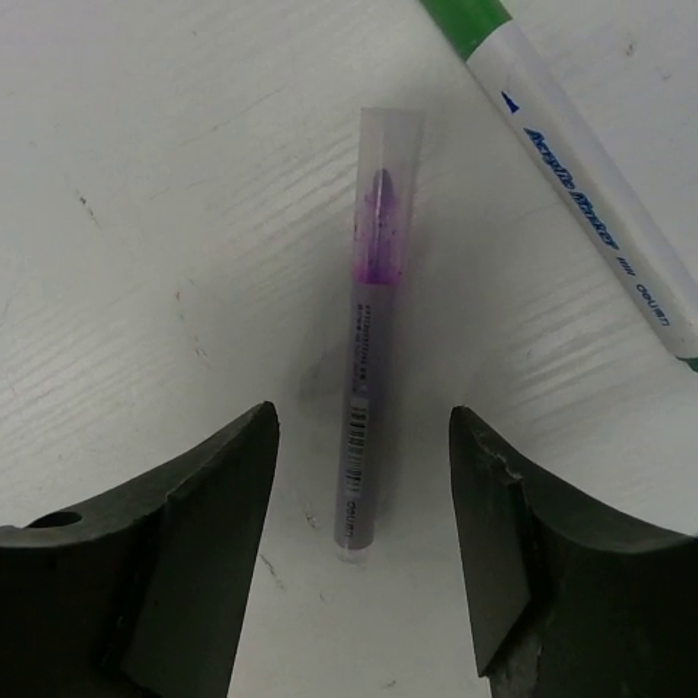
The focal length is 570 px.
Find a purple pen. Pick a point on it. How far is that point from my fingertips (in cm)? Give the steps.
Where the fingertips would meet: pixel (361, 421), depth ≈ 14.9 cm
Purple pen: pixel (390, 131), depth ≈ 13.3 cm
Ahead = object depth - fingertip depth = 13.3 - 14.9 = -1.6 cm
Right of the fingertips ≈ 0.7 cm
Down from the fingertips ≈ -6.9 cm
Straight-line distance = sqrt(ahead^2 + right^2 + down^2) = sqrt((-1.6)^2 + 0.7^2 + (-6.9)^2) = 7.1 cm
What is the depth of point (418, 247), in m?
0.14
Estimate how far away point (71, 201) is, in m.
0.14
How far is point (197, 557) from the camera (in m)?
0.09
